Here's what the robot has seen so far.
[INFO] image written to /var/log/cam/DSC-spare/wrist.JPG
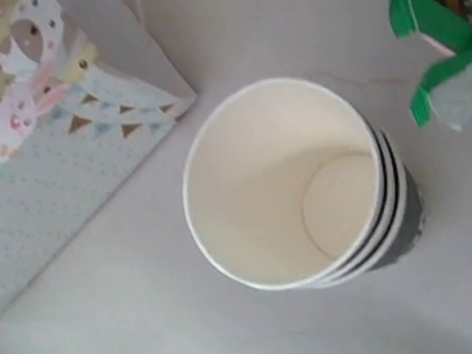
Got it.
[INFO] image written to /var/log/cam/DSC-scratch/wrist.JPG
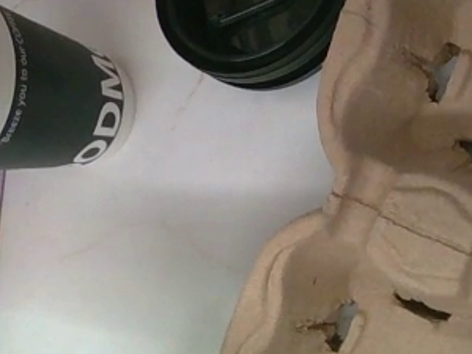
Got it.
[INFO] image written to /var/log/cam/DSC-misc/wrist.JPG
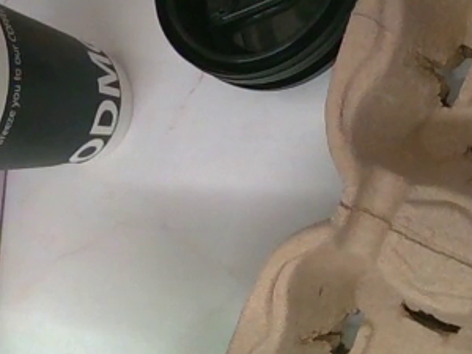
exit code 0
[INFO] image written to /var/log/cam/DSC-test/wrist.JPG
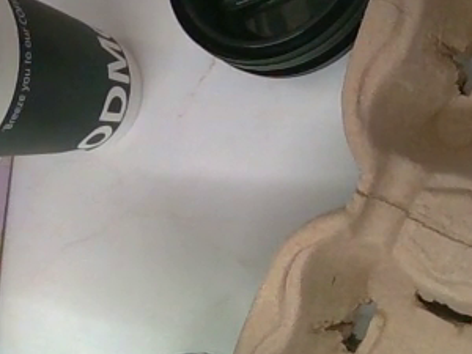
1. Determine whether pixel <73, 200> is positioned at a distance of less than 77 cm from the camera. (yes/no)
yes
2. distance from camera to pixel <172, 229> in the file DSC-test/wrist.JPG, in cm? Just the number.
31.3
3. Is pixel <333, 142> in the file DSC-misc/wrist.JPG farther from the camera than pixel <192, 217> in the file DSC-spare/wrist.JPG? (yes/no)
no
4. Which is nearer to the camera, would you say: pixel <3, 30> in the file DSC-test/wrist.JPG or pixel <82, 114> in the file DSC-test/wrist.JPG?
pixel <3, 30> in the file DSC-test/wrist.JPG
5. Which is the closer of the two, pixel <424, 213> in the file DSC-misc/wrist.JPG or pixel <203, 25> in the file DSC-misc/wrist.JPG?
pixel <424, 213> in the file DSC-misc/wrist.JPG
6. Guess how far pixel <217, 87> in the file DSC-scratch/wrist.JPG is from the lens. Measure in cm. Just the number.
31.2
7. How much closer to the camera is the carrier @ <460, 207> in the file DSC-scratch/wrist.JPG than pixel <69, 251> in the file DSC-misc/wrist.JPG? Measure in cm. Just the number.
15.3
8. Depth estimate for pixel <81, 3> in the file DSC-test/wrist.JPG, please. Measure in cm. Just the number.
34.7
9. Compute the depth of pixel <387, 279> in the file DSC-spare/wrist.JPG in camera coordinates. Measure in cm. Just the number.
37.0
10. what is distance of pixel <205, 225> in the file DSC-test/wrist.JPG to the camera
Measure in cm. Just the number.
30.4
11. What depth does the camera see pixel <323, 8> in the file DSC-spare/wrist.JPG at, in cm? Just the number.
41.6
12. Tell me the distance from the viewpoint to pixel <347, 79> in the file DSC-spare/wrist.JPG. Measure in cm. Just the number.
40.1
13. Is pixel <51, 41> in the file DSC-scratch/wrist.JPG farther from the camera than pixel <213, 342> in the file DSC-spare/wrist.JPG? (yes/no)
no
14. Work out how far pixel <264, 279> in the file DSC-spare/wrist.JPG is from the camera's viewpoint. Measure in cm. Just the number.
25.9
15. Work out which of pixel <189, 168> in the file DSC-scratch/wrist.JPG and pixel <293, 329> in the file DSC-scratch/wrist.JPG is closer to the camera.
pixel <293, 329> in the file DSC-scratch/wrist.JPG
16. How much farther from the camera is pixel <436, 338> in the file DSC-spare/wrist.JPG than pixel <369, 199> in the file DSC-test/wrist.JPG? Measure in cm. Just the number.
14.5
